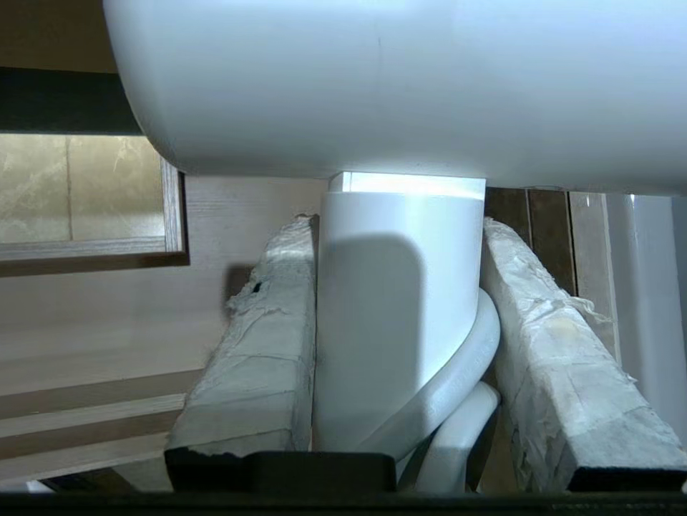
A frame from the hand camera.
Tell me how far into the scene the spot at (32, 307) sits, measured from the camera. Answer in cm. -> 59.1cm
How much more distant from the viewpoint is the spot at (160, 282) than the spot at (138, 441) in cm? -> 16.9cm
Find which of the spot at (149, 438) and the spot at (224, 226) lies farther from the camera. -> The spot at (224, 226)
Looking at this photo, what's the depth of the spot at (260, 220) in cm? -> 68.9cm
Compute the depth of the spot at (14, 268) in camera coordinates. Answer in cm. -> 58.5cm
